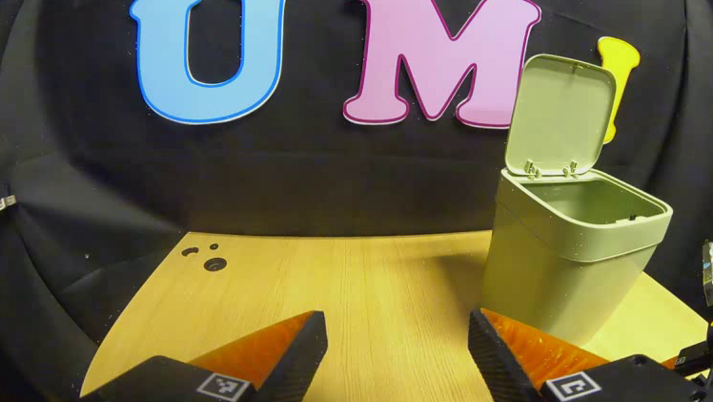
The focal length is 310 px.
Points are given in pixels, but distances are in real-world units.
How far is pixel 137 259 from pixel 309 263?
1.674ft

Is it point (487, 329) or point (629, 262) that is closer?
point (487, 329)

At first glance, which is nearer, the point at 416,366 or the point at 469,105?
the point at 416,366

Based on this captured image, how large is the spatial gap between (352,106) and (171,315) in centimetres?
53.3

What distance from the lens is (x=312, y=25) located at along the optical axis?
41.3 centimetres

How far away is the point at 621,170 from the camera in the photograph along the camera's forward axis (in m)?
0.578

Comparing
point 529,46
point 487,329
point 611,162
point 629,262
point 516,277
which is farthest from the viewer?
point 611,162

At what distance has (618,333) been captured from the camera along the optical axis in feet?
1.083

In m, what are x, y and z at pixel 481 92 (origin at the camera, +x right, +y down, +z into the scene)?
(0.223, -0.221, 0.482)

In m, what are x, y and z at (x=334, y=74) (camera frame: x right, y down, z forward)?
(-0.042, -0.237, 0.465)

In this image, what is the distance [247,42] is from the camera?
411mm

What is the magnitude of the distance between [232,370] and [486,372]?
0.106m

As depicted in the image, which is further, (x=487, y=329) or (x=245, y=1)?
(x=245, y=1)

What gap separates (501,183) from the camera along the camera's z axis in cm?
38.1

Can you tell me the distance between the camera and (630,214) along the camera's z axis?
303 mm

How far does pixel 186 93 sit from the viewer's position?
44.8 cm

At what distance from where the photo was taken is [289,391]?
9.4 centimetres

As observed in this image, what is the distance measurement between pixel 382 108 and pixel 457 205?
0.971 feet

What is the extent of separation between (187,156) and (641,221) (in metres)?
0.728

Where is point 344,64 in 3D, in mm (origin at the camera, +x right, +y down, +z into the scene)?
(-25, -253, 455)

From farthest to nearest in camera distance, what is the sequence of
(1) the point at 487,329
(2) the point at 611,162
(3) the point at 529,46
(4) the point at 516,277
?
(2) the point at 611,162
(3) the point at 529,46
(4) the point at 516,277
(1) the point at 487,329

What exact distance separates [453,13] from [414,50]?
0.347 feet

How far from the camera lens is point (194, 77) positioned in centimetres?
43.8
